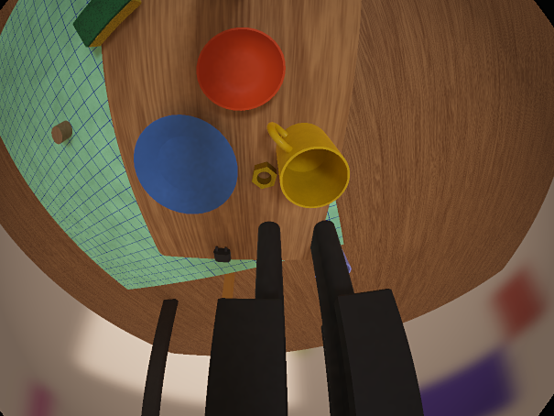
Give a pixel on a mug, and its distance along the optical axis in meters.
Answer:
(311, 167), 0.358 meters

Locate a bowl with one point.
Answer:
[241,69]

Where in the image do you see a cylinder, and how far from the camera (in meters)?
(61,132), 0.231 meters

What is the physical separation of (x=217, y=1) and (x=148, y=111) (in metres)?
0.20

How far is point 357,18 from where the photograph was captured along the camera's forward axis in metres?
0.20

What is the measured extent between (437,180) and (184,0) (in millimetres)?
1655

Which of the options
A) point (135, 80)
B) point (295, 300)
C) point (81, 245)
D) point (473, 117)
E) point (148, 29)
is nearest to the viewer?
point (148, 29)

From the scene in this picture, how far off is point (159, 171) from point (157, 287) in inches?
82.71

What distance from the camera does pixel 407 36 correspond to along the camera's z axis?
2.137 feet

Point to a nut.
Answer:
(266,180)

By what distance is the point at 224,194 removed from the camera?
1.203 feet

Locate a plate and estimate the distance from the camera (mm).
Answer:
[185,164], 340 mm

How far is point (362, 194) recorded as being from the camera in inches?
49.61

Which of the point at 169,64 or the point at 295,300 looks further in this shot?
the point at 295,300

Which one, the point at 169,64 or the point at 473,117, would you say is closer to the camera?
the point at 169,64

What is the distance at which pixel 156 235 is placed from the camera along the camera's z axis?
1.476ft

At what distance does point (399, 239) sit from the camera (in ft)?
5.16

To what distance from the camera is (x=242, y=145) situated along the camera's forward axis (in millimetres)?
331

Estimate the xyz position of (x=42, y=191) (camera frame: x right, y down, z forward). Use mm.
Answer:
(-687, -51, 333)

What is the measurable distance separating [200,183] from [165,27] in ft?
0.92

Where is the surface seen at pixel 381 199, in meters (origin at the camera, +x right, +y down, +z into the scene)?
(0.702, -0.060, 1.290)

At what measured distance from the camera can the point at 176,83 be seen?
0.26 meters

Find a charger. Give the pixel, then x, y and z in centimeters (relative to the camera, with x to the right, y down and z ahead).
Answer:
[222,255], at (-12.7, 11.0, 46.7)
